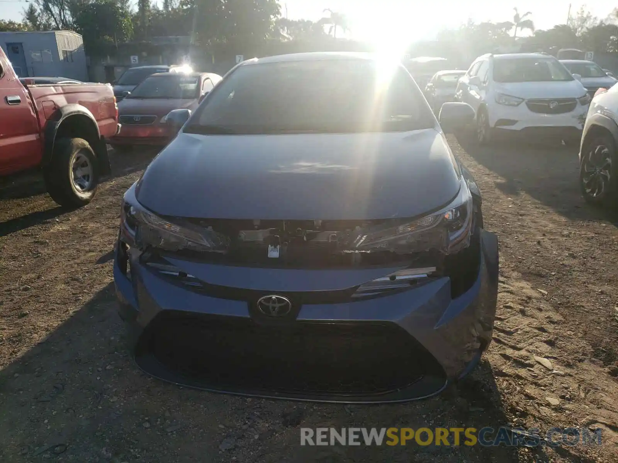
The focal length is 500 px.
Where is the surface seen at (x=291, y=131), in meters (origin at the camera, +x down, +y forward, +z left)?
(-0.60, 3.00, 0.11)

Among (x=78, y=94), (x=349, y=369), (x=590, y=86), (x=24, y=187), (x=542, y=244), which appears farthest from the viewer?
(x=590, y=86)

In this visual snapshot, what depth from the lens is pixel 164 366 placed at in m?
2.18

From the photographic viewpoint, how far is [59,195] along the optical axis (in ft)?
18.8

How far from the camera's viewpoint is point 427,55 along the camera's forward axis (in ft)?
175

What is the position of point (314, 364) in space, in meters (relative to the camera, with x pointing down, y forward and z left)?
(0.54, 2.02, -0.02)

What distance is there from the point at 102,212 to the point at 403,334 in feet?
15.8

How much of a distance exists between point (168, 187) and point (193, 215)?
30 cm

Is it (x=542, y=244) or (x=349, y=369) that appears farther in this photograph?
(x=542, y=244)

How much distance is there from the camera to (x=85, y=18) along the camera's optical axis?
45.5 meters

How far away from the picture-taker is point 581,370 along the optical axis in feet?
8.98

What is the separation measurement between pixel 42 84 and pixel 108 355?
14.1 feet

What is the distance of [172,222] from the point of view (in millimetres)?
2141

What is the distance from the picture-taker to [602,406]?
2.44 metres

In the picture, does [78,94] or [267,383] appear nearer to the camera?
[267,383]

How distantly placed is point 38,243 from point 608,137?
5.95 metres

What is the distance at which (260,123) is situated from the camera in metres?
3.15

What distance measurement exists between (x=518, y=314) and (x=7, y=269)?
4.07 m

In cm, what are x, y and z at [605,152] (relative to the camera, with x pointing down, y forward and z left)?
(-85, 540, -321)

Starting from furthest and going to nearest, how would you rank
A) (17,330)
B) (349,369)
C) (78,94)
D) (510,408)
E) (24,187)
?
(24,187) > (78,94) > (17,330) > (510,408) > (349,369)

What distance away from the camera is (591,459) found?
83.5 inches

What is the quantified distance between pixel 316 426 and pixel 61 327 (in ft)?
6.21
